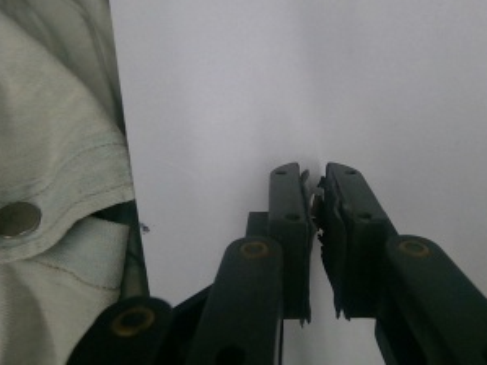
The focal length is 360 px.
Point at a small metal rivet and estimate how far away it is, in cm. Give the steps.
Location: (15, 220)
Edges: (16, 202), (16, 237)
Span in pixels = 237 − 202 = 35 px
Real span ≈ 1.3 cm
Depth = focal length × real span ÷ span in pixels = 360 × 1.3 ÷ 35 = 13.4 cm
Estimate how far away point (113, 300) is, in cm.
13.6
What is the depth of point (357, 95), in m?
0.113
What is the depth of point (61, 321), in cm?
13.7
